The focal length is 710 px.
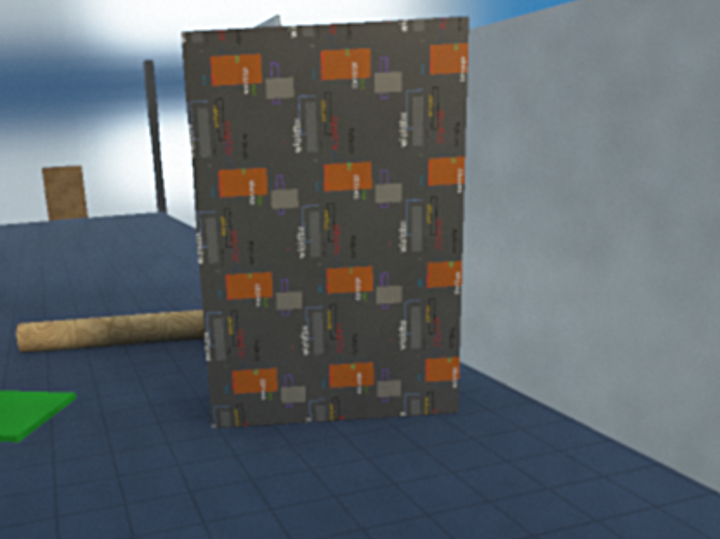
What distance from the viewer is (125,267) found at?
38.01 inches

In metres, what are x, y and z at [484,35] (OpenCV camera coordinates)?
(0.146, -0.280, 0.932)

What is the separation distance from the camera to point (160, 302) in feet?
2.454

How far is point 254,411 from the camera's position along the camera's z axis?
41.3 centimetres

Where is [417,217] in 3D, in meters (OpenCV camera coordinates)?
(0.030, -0.028, 0.408)

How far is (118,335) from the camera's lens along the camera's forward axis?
57.3cm

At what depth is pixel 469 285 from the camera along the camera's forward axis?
3.295 ft

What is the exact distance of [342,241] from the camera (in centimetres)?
40.4

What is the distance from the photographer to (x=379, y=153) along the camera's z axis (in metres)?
0.398

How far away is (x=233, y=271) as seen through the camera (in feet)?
1.300

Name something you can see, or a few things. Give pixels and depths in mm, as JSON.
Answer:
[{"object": "box", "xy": [330, 217], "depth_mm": 400}]

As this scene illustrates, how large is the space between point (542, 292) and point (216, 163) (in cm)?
56.6
